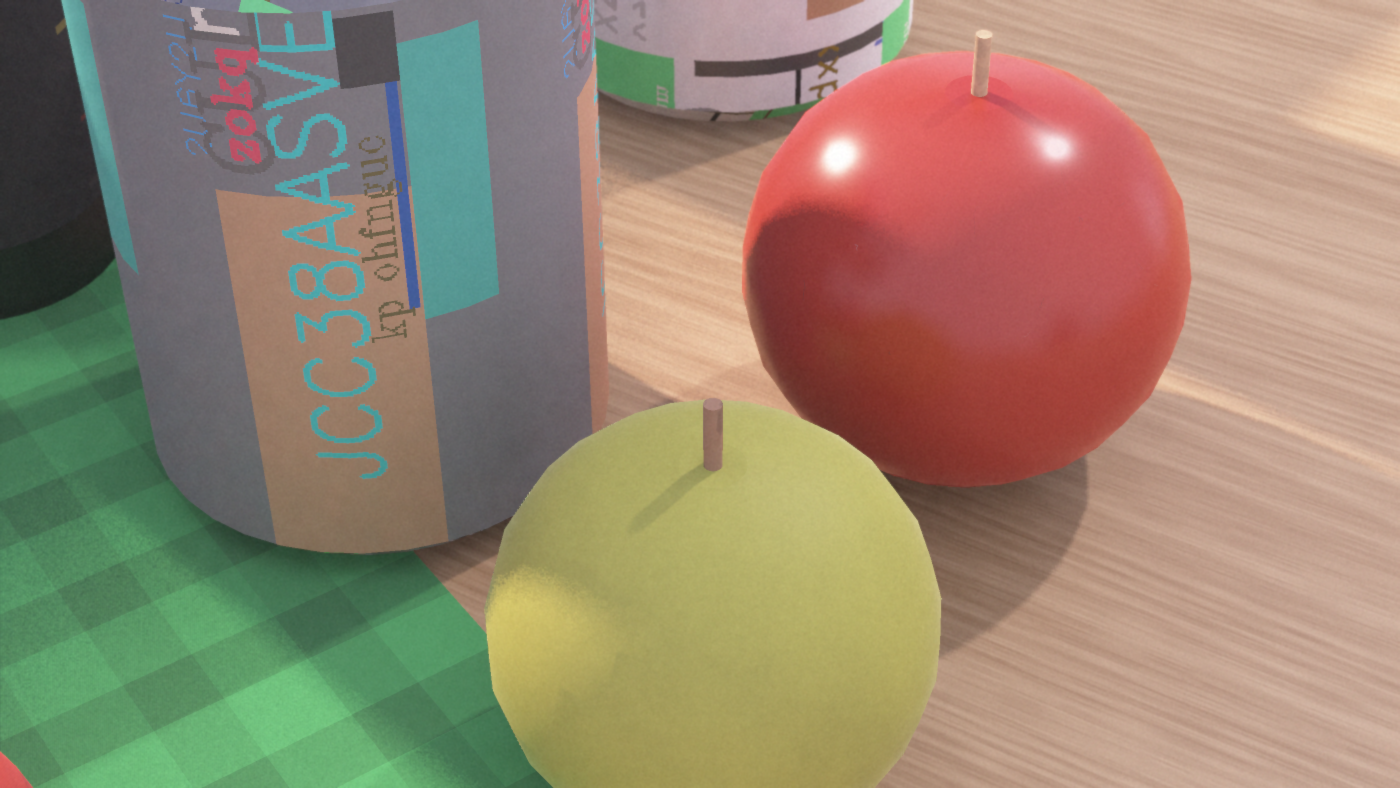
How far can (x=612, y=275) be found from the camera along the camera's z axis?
1.357 ft

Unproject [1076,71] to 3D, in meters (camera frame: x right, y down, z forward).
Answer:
(0.080, -0.069, 0.470)

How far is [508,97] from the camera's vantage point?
0.307 metres

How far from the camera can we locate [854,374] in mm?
333

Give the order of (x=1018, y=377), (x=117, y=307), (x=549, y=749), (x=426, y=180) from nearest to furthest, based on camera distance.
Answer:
(x=549, y=749) < (x=426, y=180) < (x=1018, y=377) < (x=117, y=307)

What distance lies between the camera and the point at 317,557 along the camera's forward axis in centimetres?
35.4

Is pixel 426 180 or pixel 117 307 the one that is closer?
pixel 426 180

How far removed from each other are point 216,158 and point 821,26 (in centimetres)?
17.1

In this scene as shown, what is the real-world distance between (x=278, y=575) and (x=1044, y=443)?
12.3cm

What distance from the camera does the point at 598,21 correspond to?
17.48 inches

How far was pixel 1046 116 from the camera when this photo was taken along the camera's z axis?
13.15 inches

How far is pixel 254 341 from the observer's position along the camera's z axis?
321mm

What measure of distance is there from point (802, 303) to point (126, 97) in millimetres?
104

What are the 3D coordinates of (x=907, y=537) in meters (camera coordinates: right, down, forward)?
(0.027, 0.019, 0.289)

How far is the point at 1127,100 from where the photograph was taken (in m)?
0.461

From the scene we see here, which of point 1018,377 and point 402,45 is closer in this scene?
point 402,45

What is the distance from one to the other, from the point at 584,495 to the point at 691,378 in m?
0.107

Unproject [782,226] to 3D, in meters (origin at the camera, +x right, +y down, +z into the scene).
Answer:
(0.013, -0.026, 0.340)

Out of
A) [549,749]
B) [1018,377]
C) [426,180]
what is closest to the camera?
[549,749]

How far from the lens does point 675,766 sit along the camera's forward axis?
0.275 m

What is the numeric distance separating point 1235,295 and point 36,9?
220 mm

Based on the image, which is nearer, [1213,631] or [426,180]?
[426,180]

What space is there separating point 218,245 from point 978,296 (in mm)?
110
